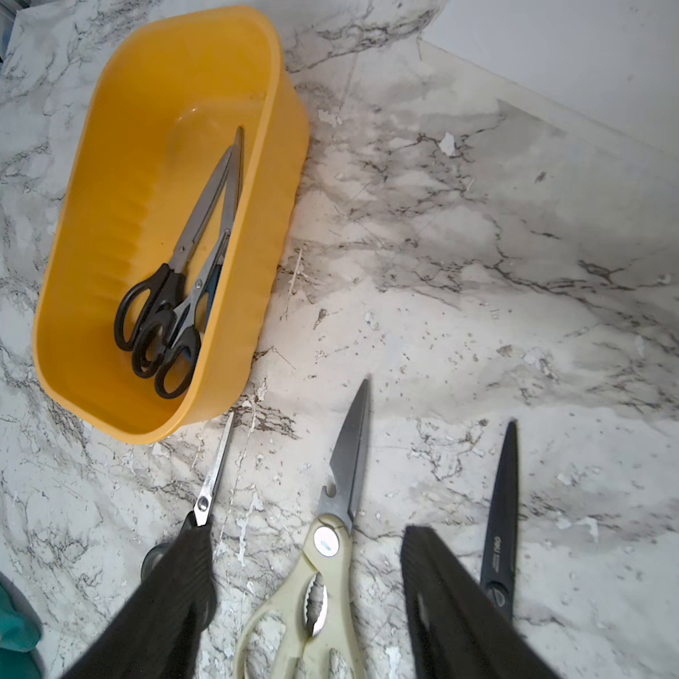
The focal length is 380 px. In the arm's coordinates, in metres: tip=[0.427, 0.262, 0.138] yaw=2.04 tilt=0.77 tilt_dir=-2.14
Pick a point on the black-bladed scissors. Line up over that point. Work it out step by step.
Black-bladed scissors: pixel (501, 538)
Where the gripper would land: (400, 477)
Offset right in the image ≈ 0.048 m
Offset up in the image ≈ -0.022 m
Image right, in the arm's axes = (cos(yaw), sin(yaw)) = (cos(2.04), sin(2.04)) = (-0.452, 0.892)
Image up, in the arm's axes = (-sin(yaw), cos(yaw)) = (-0.892, -0.452)
Move = offset right · image right + offset up · image up = 0.048 · (-0.452, 0.892) + (-0.022) · (-0.892, -0.452) = (-0.002, 0.053) m
New position = tip + move = (0.427, 0.262) + (-0.002, 0.053) = (0.425, 0.315) m
Length of the move = √((-0.002)² + 0.053²) = 0.053 m
Lined up already (within 0.02 m)? 0.053 ≥ 0.02, so no
